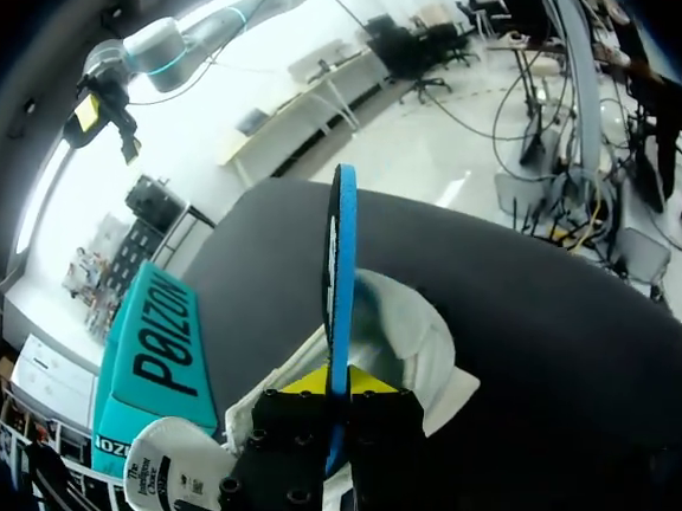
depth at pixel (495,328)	0.16 m.
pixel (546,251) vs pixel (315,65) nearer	Pixel (546,251).
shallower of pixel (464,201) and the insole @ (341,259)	The insole @ (341,259).
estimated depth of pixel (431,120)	1.96 m.
